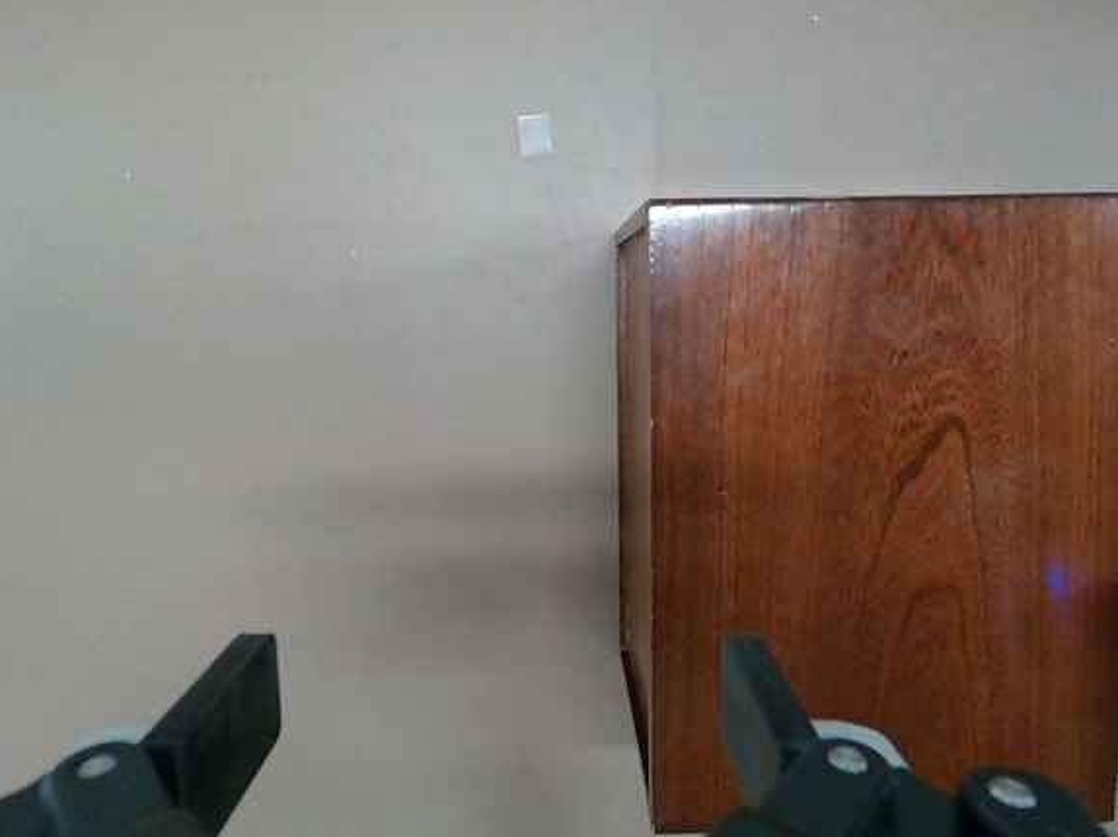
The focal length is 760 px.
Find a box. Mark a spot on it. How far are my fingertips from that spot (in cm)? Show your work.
Where the fingertips would meet: at (500, 663), depth ≈ 16.4 cm
Box: at (893, 489), depth ≈ 39.0 cm
Forward = object depth − fingertip depth = 39.0 − 16.4 = 22.6 cm
Right of the fingertips ≈ 19.0 cm
Down from the fingertips ≈ -0.4 cm
Straight-line distance = √(forward² + right² + down²) = √(22.6² + 19.0² + (-0.4)²) = 29.5 cm
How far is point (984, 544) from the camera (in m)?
0.39
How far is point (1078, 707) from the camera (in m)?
0.41
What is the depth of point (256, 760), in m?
0.14
